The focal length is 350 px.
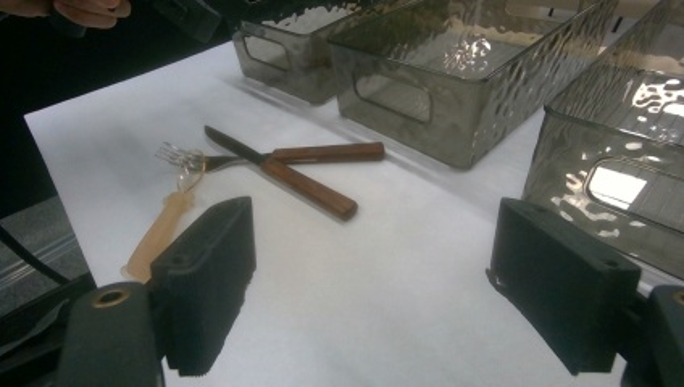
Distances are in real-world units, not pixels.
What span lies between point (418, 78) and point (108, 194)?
0.282 meters

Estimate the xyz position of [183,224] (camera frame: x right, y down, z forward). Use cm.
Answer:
(-12.2, 2.4, 27.0)

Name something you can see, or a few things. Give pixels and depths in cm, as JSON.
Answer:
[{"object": "wooden-handled knife", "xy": [287, 174], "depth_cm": 28.4}, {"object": "wooden-handled fork", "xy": [323, 152], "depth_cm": 30.2}, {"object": "pale fork", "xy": [157, 234], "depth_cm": 24.8}]

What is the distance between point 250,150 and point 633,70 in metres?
0.364

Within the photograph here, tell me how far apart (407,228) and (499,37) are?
344 mm

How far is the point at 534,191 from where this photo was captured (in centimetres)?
22.5

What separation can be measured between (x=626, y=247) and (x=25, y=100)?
137.2 cm

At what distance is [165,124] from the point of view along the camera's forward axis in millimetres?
391

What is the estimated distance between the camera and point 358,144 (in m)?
0.304

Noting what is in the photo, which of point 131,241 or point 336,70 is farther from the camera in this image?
point 336,70

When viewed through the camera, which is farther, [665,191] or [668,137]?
[668,137]

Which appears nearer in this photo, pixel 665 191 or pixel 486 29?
pixel 665 191

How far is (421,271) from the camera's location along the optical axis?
21.5 cm

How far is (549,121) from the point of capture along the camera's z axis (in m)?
0.194

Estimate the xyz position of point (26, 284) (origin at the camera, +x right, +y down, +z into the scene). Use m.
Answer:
(-0.970, 0.281, 1.074)

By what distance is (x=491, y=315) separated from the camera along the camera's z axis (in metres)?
0.190

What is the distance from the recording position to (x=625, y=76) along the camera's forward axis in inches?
12.42

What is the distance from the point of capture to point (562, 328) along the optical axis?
0.245 feet
